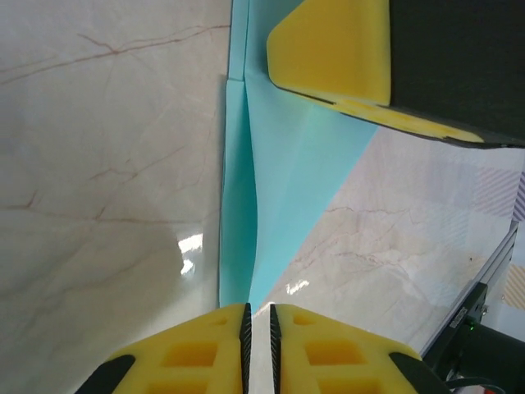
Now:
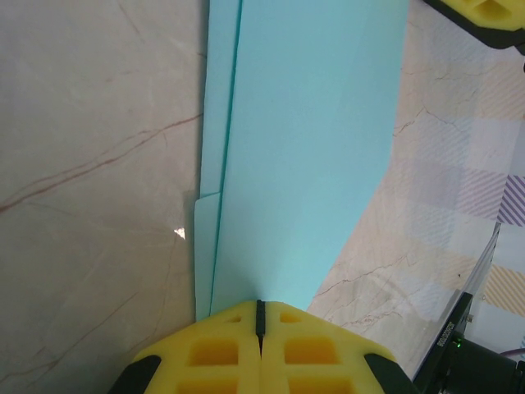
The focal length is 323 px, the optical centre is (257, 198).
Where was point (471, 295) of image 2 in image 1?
[485, 285]
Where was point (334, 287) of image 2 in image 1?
[338, 210]
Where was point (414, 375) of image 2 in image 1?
[424, 351]
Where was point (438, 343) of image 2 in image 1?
[450, 325]
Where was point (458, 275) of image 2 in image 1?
[469, 258]
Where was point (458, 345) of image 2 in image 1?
[471, 328]
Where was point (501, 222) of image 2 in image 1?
[518, 219]
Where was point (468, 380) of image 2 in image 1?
[481, 360]
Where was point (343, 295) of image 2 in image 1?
[347, 222]
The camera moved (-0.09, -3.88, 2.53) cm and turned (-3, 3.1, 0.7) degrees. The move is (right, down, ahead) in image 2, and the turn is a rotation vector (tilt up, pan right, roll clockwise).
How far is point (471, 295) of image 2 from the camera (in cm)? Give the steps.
In image 1: (485, 285)
Lens distortion: small
Without the rotation = (485, 285) rotated by (3, -3.1, -0.7) degrees = (458, 262)
Disparity in y = 262 − 295 = -33 px
Pixels from centre = 262 − 198 = 64 px
Depth = (focal length × move down − pixels from centre × move ahead) ÷ disparity = (323 × (-3.88) − 64 × 2.53) ÷ (-33) = (-1253.24 − 161.92) ÷ (-33) = -1415.16 ÷ (-33) = 42.9 cm
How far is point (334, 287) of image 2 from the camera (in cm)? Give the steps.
In image 1: (338, 210)
Lens distortion: small
Without the rotation = (338, 210) rotated by (3, -3.1, -0.7) degrees = (320, 192)
Disparity in y = 192 − 287 = -95 px
Pixels from centre = 192 − 198 = -6 px
Depth = (focal length × move down − pixels from centre × move ahead) ÷ disparity = (323 × (-3.88) − (-6) × 2.53) ÷ (-95) = (-1253.24 − (-15.18)) ÷ (-95) = -1238.06 ÷ (-95) = 13.0 cm
